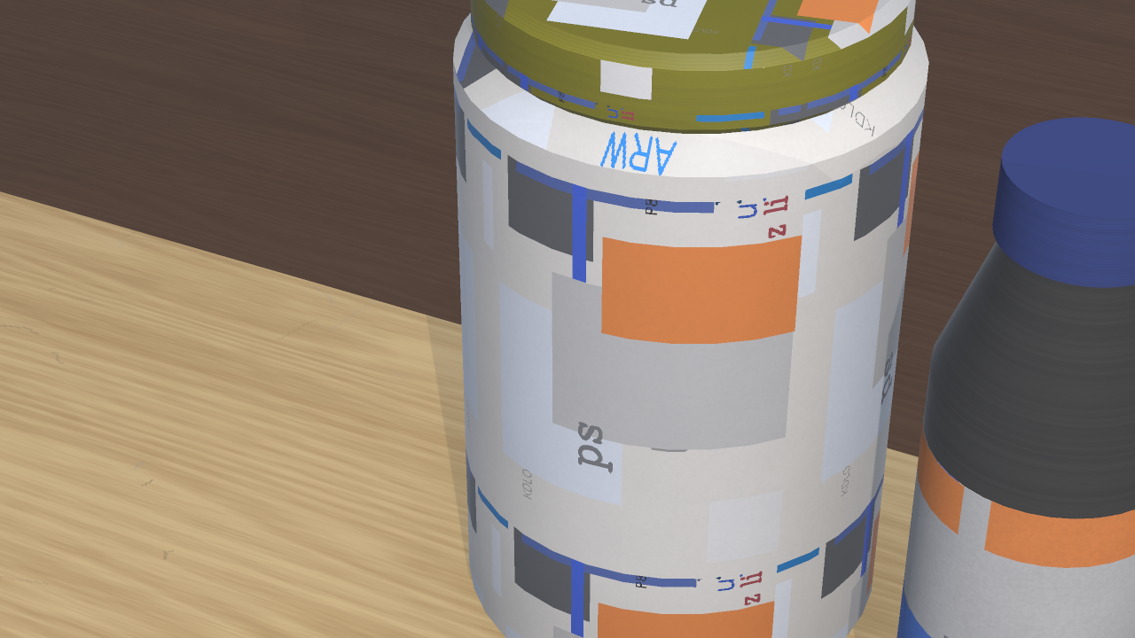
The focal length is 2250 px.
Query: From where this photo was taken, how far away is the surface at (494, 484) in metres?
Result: 0.432
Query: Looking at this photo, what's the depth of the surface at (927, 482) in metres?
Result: 0.388
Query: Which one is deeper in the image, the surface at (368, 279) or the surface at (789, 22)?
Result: surface at (368, 279)
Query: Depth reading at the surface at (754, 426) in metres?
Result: 0.400
